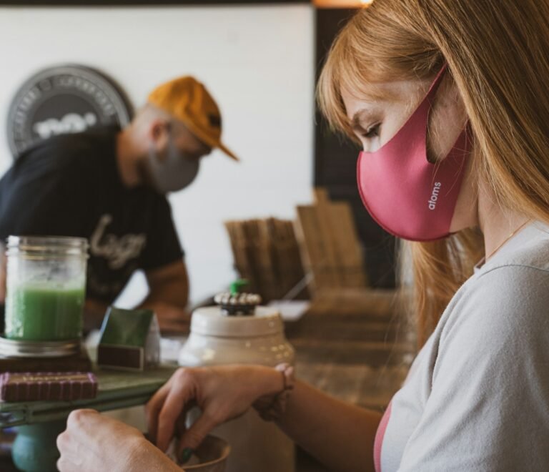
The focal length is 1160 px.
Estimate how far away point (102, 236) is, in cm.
233.0
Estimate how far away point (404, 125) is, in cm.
128.7
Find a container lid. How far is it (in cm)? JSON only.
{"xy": [236, 323], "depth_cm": 140.6}
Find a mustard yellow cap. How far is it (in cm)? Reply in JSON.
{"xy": [191, 109], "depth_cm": 233.5}
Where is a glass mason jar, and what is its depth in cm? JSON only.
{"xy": [45, 287], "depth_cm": 143.3}
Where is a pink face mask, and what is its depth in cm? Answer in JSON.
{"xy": [414, 179], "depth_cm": 129.9}
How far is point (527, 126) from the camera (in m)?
1.212
